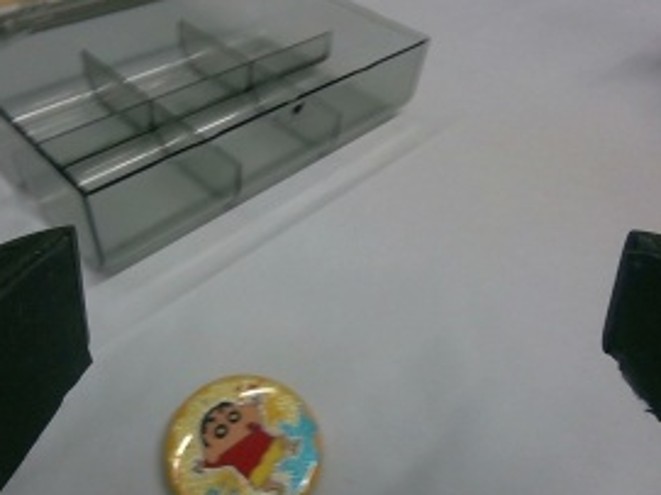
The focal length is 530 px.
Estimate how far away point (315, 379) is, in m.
0.176
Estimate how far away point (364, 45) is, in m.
0.285
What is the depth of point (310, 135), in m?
0.235
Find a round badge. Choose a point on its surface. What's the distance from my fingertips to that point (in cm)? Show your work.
Where the fingertips would meet: at (342, 236), depth: about 11.2 cm
Round badge: at (242, 440), depth: about 15.5 cm
Forward = object depth - fingertip depth = 15.5 - 11.2 = 4.3 cm
Right of the fingertips: about -2.5 cm
Down from the fingertips: about 6.1 cm
Straight-line distance = sqrt(forward^2 + right^2 + down^2) = sqrt(4.3^2 + (-2.5)^2 + 6.1^2) = 7.9 cm
